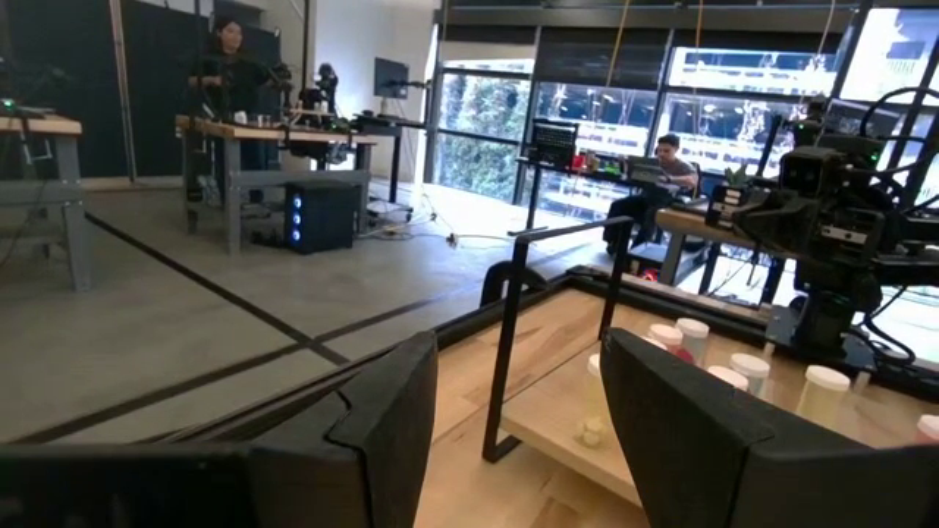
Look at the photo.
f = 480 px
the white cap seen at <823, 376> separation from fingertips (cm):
35
